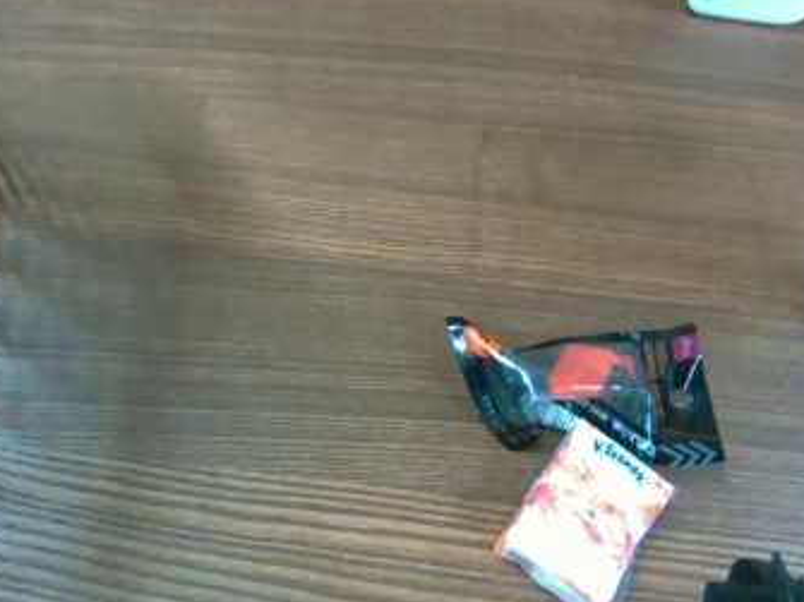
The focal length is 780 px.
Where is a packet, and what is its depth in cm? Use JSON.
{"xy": [620, 382], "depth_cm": 38.3}
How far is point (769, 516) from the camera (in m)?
0.39
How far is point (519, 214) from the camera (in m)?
0.45
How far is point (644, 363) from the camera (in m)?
0.40
